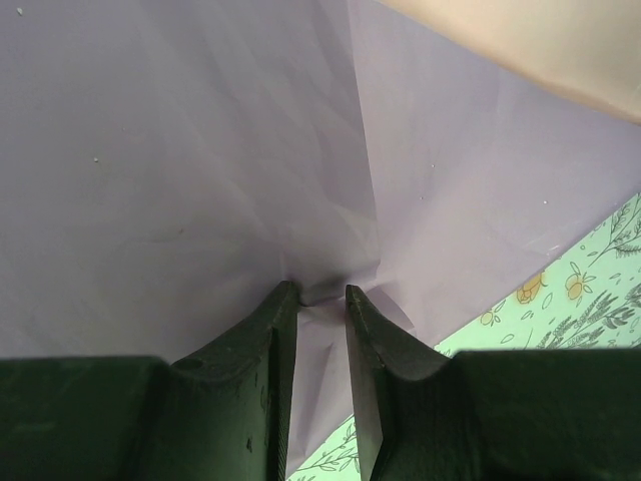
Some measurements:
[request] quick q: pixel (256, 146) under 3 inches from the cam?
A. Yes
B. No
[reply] B
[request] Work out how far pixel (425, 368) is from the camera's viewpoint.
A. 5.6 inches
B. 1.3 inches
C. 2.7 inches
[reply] C
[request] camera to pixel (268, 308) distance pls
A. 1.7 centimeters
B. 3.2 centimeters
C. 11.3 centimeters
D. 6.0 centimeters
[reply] C
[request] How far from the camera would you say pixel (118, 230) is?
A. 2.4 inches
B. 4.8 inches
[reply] B
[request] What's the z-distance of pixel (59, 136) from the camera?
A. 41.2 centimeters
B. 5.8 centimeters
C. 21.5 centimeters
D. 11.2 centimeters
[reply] D
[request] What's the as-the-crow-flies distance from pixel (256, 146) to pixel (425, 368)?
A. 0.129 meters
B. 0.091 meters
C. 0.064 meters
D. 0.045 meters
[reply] B
